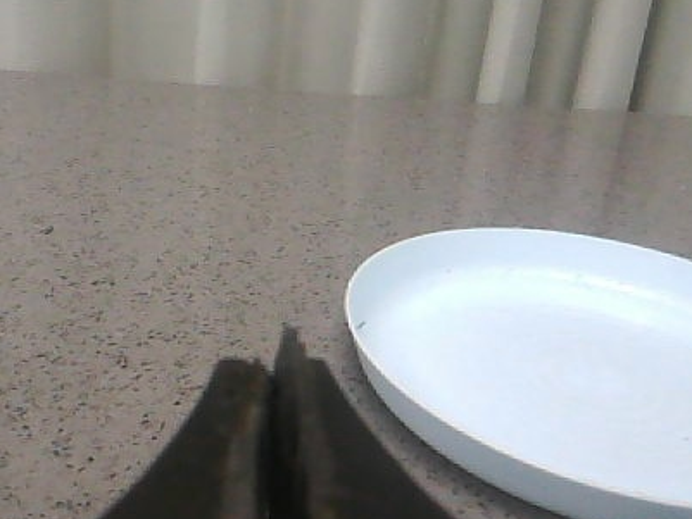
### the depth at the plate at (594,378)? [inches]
Around 12.6 inches.

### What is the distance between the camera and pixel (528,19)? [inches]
About 27.8 inches.

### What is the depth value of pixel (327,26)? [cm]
Close to 70.4 centimetres.

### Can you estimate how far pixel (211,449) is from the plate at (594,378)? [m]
They're about 0.253 metres apart.

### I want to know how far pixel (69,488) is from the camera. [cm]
The camera is 23.1 centimetres from pixel (69,488).

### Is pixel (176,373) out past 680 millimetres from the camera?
No.

